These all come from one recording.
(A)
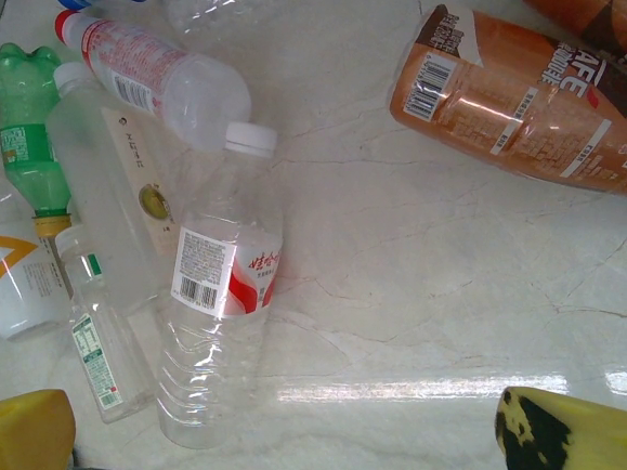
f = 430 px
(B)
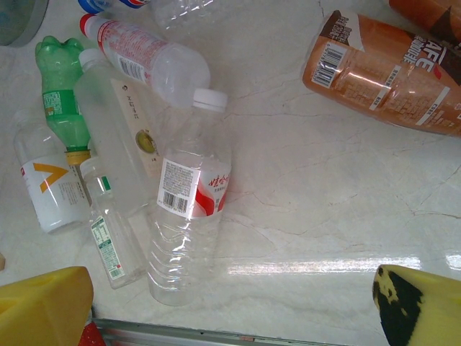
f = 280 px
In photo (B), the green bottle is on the left.
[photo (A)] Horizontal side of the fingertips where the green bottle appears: left
